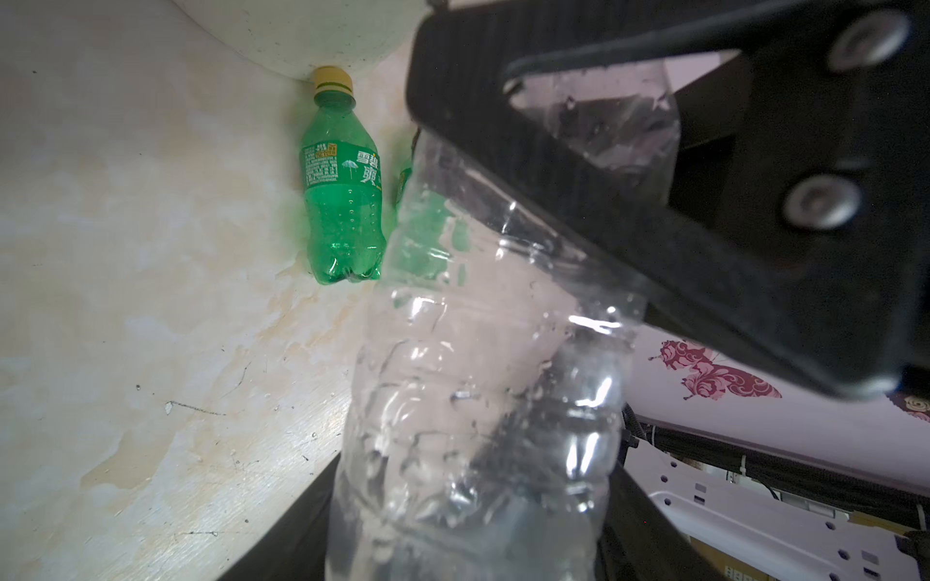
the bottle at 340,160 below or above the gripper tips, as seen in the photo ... Above.
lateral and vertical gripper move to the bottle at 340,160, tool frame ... Left by 9.4 centimeters, then up by 5.2 centimeters.
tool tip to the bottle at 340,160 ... 22.1 centimeters.
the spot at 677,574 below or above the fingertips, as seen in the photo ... Below.
